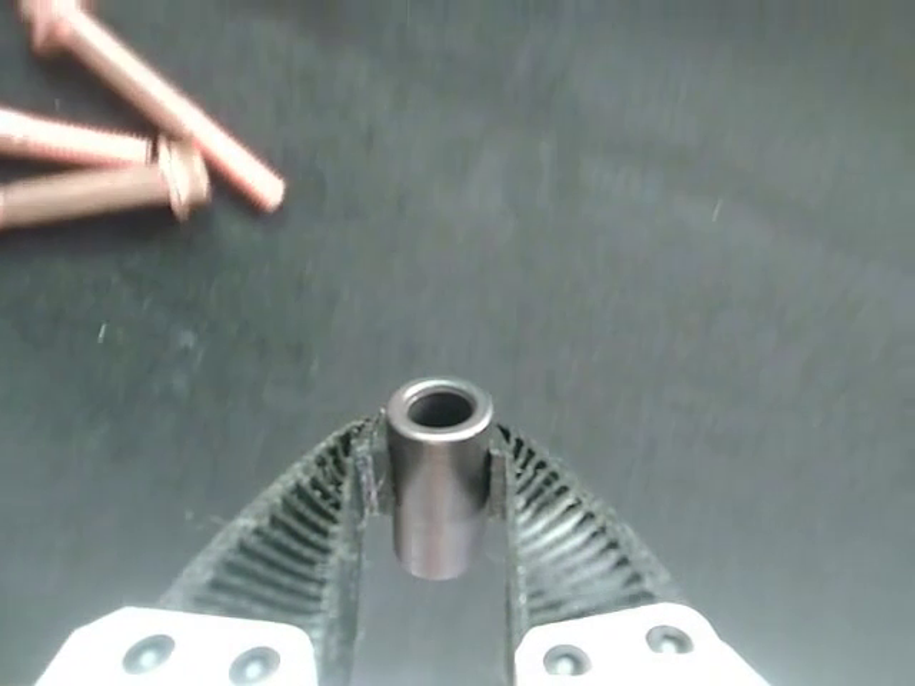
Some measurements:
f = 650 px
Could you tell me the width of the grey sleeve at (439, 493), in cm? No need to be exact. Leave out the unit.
2
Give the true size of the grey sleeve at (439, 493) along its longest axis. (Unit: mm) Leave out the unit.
41
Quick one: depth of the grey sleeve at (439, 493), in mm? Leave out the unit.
120
